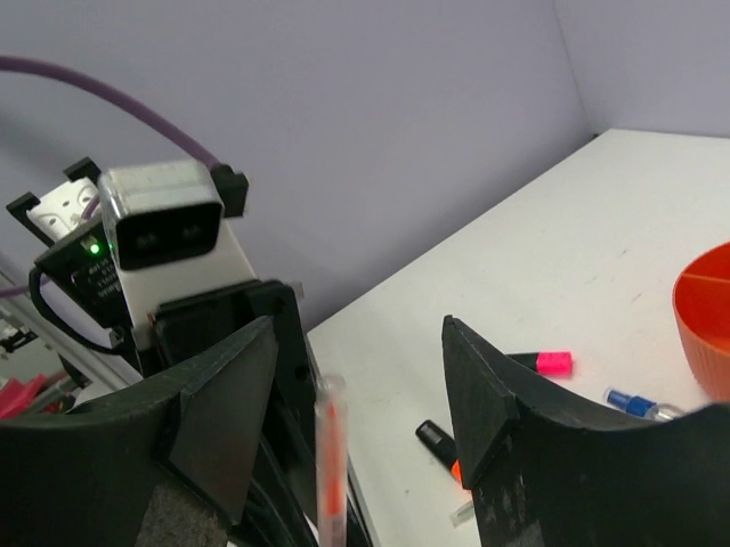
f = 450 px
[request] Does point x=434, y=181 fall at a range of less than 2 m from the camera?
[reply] yes
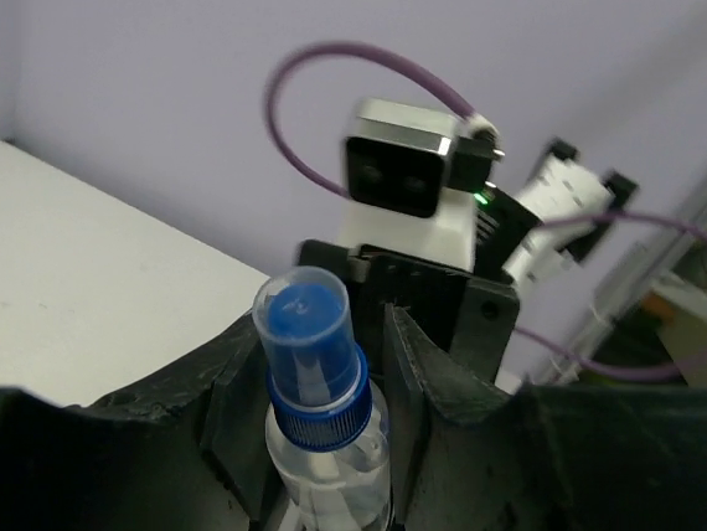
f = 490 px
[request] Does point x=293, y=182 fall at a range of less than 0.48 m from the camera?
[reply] no
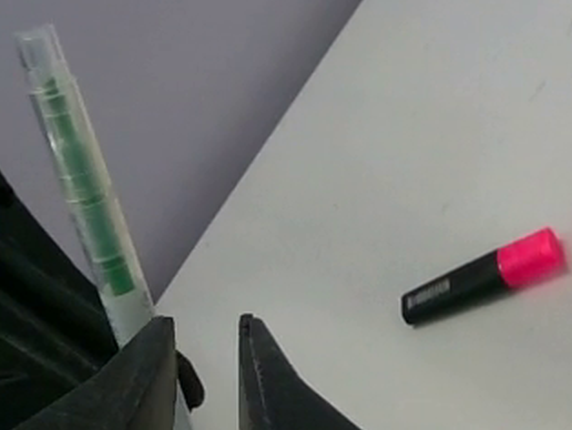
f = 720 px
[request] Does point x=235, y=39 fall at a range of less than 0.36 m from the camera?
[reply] no
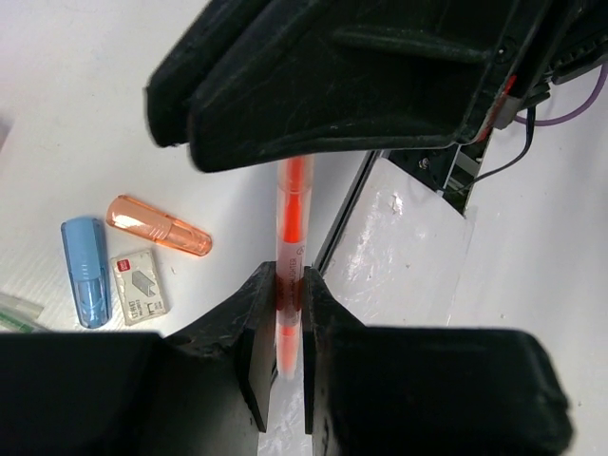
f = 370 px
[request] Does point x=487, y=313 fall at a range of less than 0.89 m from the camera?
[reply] yes
